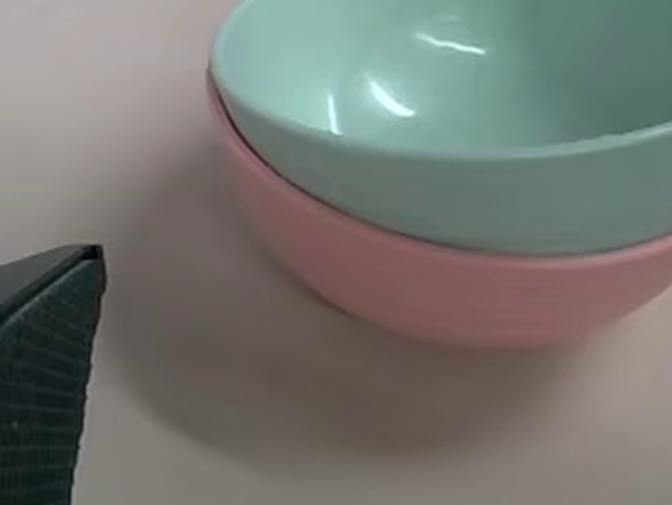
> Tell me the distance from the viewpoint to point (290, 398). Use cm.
Roughly 22.1 cm.
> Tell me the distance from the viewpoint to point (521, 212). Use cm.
Roughly 18.0 cm.
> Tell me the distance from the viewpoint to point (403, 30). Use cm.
Roughly 27.7 cm.
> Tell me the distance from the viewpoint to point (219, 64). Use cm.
Roughly 21.9 cm.
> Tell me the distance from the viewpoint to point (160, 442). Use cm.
Roughly 21.2 cm.
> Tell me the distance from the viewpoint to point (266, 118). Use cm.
Roughly 19.8 cm.
